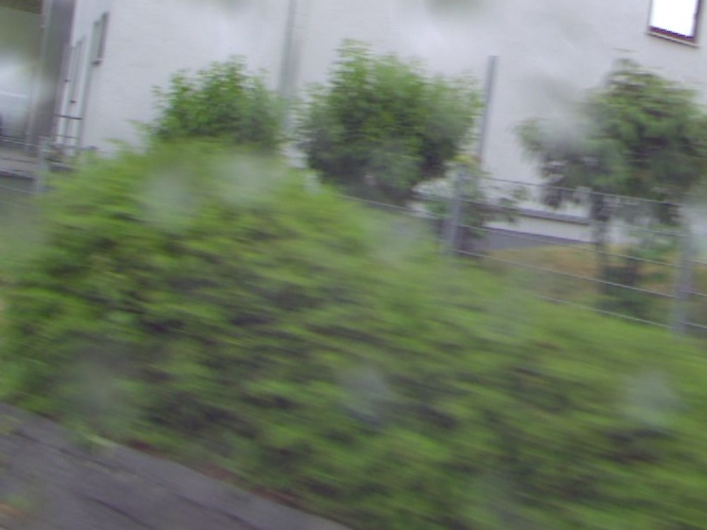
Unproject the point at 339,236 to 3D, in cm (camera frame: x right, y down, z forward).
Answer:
(-5, -12, 397)

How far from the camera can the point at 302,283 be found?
3.54 m

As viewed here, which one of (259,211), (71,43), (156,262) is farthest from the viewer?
(71,43)

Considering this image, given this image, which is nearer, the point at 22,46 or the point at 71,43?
the point at 71,43

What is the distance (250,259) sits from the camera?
3.72m

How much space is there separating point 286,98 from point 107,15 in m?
4.82

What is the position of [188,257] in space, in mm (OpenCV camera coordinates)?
(-625, -33, 3770)

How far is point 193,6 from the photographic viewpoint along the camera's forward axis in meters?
13.4

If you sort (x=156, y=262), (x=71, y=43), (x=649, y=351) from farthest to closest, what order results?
(x=71, y=43) → (x=649, y=351) → (x=156, y=262)

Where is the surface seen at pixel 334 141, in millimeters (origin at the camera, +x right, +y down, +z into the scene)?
(-176, -1228, 9654)

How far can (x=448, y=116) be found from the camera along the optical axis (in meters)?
9.32

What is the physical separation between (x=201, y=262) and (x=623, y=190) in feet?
14.3

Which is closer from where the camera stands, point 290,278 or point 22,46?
point 290,278

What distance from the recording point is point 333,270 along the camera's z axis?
361 centimetres

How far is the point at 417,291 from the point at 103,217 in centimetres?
148

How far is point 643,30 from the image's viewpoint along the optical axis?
15986 millimetres

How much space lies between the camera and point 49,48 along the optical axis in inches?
898

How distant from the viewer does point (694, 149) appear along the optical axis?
7.26 metres

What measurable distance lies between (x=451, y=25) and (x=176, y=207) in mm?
11461

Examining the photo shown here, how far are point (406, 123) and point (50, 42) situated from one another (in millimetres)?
15692

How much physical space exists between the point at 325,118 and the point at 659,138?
3.60 metres

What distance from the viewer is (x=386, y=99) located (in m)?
9.55

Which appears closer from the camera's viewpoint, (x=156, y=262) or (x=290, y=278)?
(x=290, y=278)
